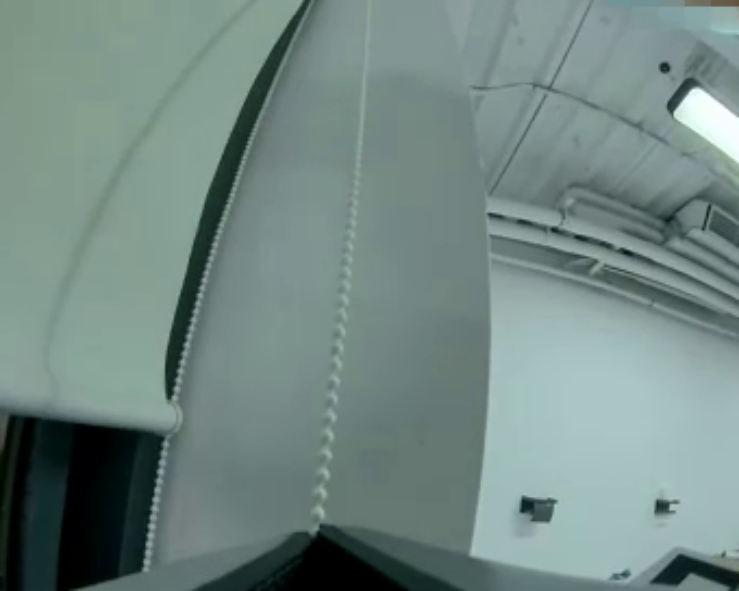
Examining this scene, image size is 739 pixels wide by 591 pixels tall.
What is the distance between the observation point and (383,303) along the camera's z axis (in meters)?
0.25

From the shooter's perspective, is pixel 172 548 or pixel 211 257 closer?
pixel 172 548

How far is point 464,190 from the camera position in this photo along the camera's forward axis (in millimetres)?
307

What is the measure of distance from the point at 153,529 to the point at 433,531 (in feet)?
0.64

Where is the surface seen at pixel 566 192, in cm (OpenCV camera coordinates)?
(115.8, -63.9, 190.3)

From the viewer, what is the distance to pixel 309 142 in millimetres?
319

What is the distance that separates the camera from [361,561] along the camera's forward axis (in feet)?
0.22

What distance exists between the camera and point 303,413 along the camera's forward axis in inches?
8.20

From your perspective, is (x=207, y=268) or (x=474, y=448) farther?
(x=207, y=268)

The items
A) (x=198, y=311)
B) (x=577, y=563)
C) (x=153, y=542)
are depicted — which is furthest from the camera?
(x=577, y=563)

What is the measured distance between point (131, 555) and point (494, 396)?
6.260 feet

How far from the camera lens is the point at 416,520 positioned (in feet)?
0.60

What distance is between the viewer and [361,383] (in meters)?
0.22

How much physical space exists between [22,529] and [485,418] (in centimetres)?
30.5

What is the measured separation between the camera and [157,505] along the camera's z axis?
162 mm

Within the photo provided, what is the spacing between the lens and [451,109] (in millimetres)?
361

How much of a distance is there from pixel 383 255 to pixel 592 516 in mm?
2255

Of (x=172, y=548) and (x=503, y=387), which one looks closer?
(x=172, y=548)

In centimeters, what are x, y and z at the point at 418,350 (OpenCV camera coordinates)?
(3.6, 3.9, 23.6)

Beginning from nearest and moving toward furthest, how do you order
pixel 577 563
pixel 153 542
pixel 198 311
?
pixel 153 542, pixel 198 311, pixel 577 563

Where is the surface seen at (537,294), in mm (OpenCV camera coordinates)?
(1073, -38, 2090)

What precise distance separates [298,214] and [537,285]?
2.16 metres

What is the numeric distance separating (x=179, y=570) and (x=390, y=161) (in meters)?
0.33
